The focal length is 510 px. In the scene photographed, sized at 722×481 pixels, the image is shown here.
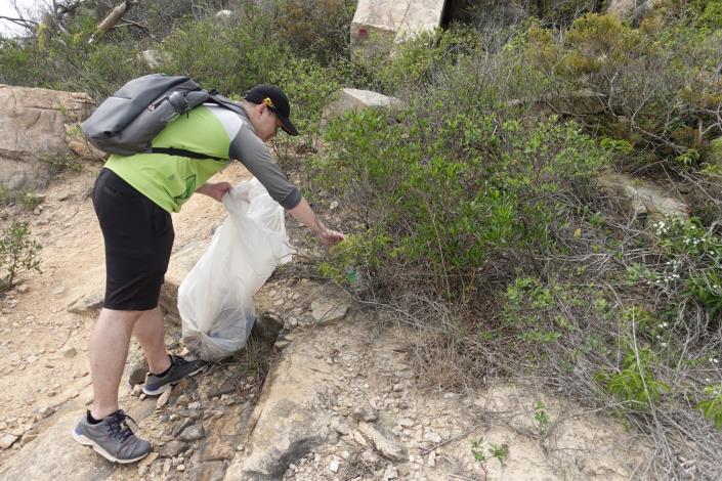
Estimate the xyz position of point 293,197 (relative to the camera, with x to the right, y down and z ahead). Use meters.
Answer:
(-0.28, -0.18, 2.09)

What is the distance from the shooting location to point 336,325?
8.61 feet

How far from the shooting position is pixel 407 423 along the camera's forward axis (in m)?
2.05

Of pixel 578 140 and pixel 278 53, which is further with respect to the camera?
pixel 278 53

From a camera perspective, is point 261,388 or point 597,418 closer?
point 597,418

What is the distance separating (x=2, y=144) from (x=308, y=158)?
12.6 ft

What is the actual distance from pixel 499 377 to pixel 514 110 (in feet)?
6.17

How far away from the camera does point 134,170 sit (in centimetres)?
194

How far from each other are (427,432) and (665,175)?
7.92 feet

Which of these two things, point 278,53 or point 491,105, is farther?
point 278,53

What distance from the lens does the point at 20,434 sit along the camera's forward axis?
8.34ft

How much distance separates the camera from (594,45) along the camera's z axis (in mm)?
3613

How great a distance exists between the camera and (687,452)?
69.0 inches

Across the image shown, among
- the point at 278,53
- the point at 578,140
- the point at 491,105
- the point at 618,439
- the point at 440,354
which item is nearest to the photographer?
the point at 618,439

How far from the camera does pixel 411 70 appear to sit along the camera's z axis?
4145 mm

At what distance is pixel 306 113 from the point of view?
12.8 ft

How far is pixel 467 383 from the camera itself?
2156 mm

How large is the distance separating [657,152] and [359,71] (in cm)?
289

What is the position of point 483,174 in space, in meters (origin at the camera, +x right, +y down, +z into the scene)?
(0.67, -0.36, 2.74)

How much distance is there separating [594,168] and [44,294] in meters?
3.90

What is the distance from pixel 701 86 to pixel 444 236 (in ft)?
6.99

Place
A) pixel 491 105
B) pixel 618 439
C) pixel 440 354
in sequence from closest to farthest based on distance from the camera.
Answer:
pixel 618 439
pixel 440 354
pixel 491 105

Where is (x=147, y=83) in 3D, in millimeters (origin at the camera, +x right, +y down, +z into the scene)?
(-845, -624, 2004)
